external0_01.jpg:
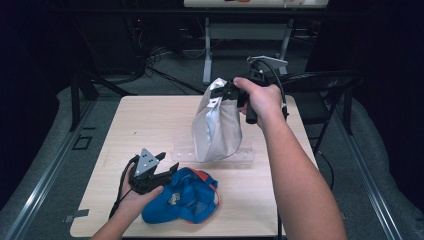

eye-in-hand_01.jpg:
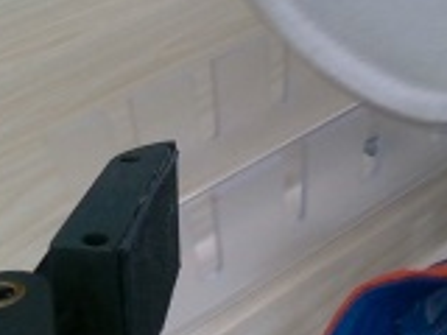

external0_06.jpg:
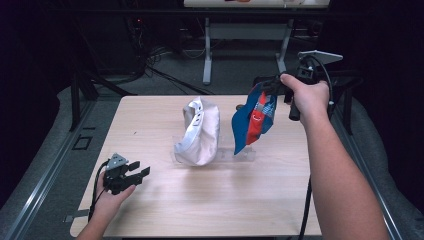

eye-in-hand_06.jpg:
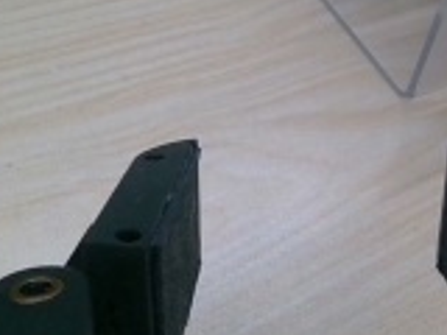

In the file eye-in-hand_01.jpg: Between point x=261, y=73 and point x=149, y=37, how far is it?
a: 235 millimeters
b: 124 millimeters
b
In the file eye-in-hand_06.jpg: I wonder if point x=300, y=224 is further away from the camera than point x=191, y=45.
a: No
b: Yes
a
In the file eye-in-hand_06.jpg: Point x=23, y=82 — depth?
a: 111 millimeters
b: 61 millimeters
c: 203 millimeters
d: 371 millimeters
c
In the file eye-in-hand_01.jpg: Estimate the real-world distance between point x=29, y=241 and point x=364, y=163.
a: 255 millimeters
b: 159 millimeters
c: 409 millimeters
b
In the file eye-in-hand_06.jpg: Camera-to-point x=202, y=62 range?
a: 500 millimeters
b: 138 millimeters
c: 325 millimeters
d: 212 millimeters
d
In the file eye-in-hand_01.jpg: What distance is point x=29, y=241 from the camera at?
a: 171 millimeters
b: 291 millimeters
b
